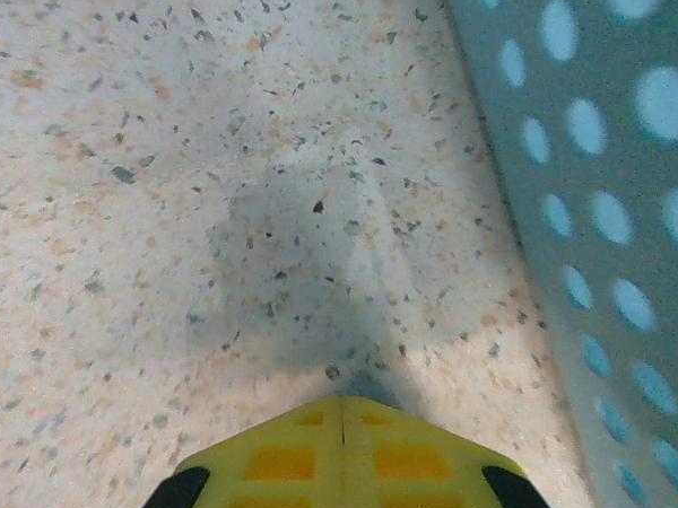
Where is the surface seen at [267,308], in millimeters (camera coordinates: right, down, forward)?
(-17, 13, 104)

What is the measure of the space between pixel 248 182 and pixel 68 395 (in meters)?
0.064

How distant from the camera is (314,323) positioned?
105 mm

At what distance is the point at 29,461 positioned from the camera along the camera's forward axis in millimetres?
101

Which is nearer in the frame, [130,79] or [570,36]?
[570,36]

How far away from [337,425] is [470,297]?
0.050m

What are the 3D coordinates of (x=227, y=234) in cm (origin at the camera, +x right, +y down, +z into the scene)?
(-2.5, -0.5, 10.1)

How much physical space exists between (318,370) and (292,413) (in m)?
0.025

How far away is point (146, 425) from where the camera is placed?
103mm

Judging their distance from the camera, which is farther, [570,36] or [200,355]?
[200,355]

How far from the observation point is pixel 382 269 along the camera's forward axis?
0.346 feet

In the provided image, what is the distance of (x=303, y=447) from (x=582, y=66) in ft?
0.233

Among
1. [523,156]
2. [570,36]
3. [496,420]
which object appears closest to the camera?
[570,36]

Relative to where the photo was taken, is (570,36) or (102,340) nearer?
(570,36)

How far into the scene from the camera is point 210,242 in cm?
10.1

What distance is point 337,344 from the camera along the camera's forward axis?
10.6 cm

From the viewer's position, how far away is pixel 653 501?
0.085 m

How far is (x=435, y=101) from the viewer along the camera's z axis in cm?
10.3

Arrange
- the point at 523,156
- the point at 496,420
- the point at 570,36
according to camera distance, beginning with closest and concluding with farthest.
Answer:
the point at 570,36 < the point at 523,156 < the point at 496,420

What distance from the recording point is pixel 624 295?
2.81 inches

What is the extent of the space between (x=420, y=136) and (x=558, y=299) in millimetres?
48

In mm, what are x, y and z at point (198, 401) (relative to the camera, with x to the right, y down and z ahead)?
(-33, 35, 104)

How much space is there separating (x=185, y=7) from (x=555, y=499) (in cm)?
15.1
